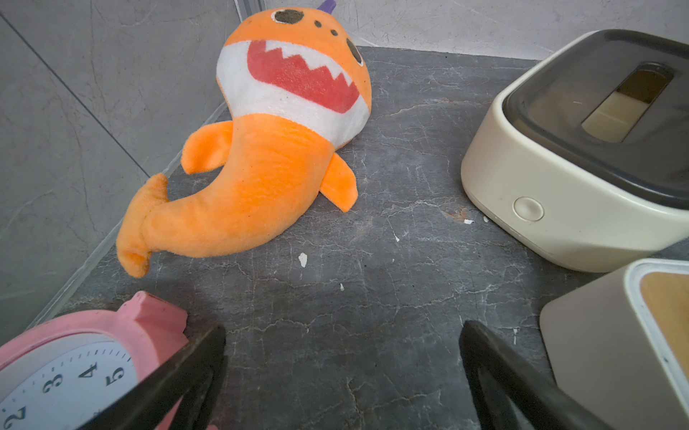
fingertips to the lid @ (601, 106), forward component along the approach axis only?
10 centimetres
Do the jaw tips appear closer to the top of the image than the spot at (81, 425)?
Yes
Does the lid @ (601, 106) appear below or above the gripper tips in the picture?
Above
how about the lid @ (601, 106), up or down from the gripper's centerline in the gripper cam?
Up
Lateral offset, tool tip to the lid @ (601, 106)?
Right: 17 centimetres
